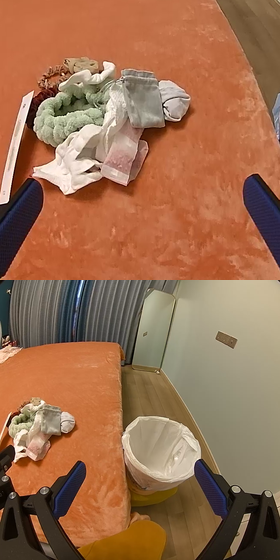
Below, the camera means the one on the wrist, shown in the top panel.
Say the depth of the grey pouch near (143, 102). around 0.393 m
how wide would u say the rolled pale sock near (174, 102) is around 0.049 m
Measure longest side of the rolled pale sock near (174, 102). around 0.068 m
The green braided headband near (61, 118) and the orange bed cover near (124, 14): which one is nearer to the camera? the green braided headband
